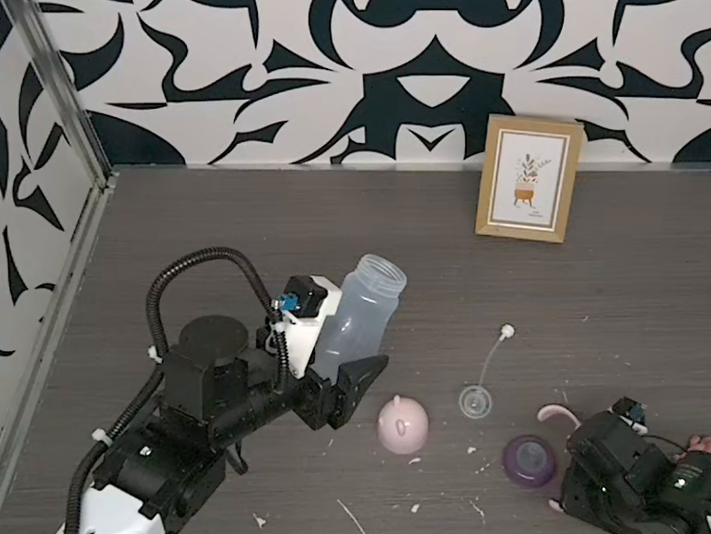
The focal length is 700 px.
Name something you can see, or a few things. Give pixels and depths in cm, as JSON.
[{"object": "wooden picture frame", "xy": [530, 165], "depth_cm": 109.1}, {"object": "pink bottle cap dome", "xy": [402, 424], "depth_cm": 88.2}]
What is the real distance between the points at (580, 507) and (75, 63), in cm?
97.7
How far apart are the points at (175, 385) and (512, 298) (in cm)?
62.4
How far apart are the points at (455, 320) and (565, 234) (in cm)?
24.0
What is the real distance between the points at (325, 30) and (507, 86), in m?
0.314
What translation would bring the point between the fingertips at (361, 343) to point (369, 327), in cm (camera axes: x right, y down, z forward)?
1.1, -2.3, -4.8
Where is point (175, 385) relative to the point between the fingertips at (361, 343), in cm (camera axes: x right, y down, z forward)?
-14.0, 0.8, -18.5
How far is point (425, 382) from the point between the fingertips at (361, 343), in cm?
24.0
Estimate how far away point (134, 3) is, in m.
1.026
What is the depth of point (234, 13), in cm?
103.6
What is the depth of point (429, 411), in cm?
92.5
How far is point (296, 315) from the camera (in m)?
0.630
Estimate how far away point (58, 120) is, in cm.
114.4
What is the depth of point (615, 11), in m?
1.048
